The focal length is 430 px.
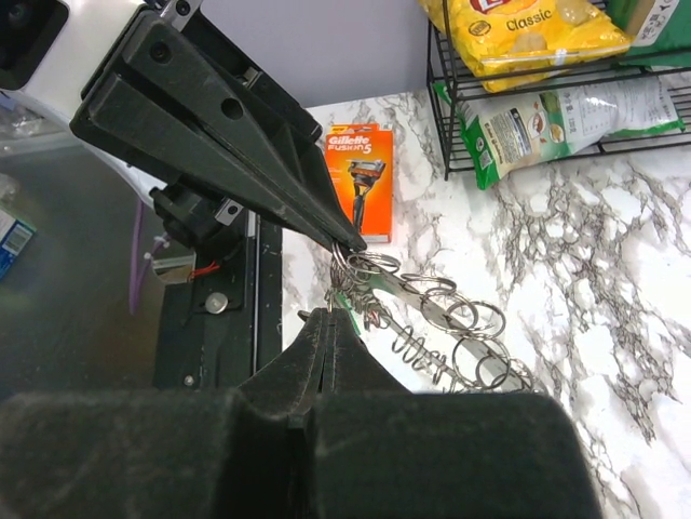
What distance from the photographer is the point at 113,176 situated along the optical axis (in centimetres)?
69.3

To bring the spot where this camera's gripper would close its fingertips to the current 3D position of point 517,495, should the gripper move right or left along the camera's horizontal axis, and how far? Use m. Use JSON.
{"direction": "right", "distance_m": 0.018}

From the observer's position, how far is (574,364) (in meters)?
0.464

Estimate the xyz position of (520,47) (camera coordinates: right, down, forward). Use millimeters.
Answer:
(193, -240, 470)

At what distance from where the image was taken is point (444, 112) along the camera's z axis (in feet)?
2.076

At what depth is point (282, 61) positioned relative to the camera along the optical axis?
66.3cm

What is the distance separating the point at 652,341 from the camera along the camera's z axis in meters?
0.465

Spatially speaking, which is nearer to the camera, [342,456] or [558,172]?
[342,456]

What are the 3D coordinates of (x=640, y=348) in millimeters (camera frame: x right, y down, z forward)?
(323, 96, 463)

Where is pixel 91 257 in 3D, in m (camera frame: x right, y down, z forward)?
(-0.380, -0.006, 0.622)

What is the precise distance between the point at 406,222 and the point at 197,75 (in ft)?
1.423

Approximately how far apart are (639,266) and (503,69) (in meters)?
0.287

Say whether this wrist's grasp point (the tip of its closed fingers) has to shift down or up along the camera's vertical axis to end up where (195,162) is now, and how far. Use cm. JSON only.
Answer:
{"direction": "up", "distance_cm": 6.2}

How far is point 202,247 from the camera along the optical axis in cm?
53.8

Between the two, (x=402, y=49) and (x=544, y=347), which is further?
(x=402, y=49)

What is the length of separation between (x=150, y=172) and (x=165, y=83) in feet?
0.152

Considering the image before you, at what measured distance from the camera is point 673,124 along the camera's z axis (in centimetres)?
51.0

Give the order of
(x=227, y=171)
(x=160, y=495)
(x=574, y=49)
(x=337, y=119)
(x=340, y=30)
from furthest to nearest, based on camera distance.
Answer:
(x=337, y=119)
(x=340, y=30)
(x=574, y=49)
(x=227, y=171)
(x=160, y=495)

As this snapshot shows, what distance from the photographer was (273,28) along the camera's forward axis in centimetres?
61.8

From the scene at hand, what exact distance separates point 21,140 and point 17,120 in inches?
2.35

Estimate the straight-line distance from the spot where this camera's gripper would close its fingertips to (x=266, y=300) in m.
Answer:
0.421

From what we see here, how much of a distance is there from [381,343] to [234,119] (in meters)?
0.374

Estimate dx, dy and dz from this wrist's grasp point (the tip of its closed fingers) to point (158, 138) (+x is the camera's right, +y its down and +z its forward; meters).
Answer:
(-0.073, -0.071, 0.026)

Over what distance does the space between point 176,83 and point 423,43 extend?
1.883 feet

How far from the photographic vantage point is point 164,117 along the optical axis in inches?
6.80

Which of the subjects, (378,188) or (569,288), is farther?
(378,188)

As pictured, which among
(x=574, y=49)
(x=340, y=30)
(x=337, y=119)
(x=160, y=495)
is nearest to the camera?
(x=160, y=495)
